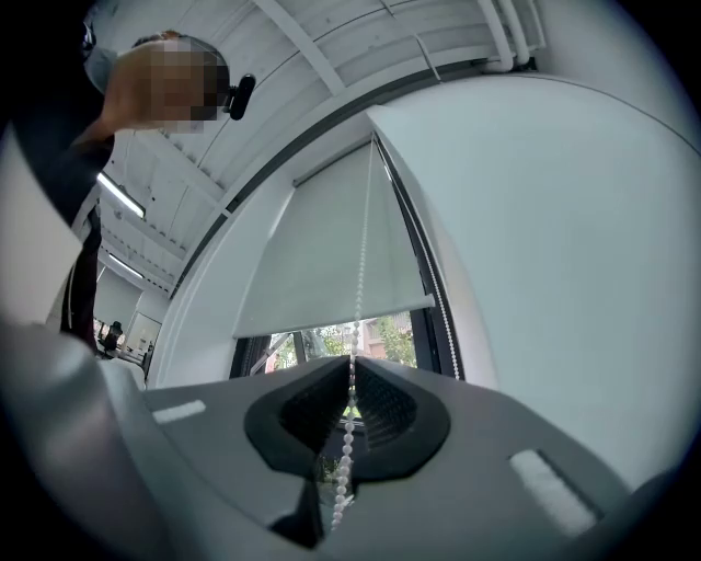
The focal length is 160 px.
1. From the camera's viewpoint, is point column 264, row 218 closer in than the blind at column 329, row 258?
No.
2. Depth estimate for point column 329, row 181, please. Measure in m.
0.844 metres, roughly.
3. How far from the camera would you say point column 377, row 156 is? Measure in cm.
Looks like 72.1 centimetres.
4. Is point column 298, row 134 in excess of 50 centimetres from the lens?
Yes.
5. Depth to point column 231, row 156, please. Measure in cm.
About 113.3 centimetres.
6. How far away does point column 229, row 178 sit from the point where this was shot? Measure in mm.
I'd estimate 1316 millimetres.
